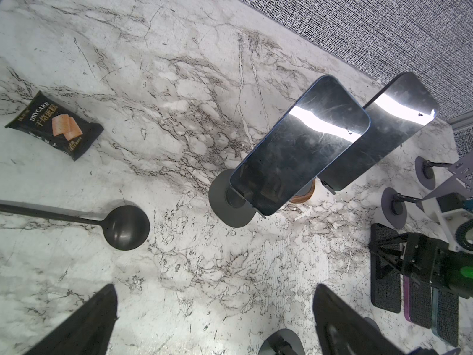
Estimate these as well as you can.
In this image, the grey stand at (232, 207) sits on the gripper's right.
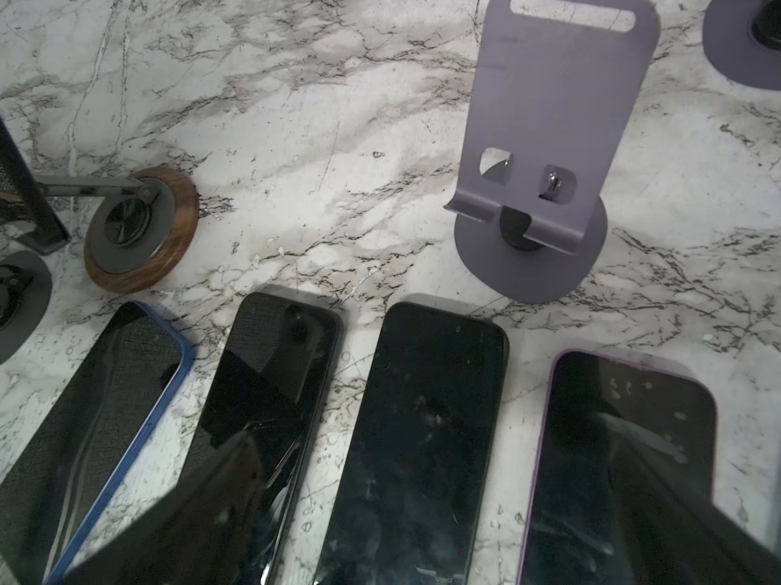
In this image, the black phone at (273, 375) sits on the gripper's left.
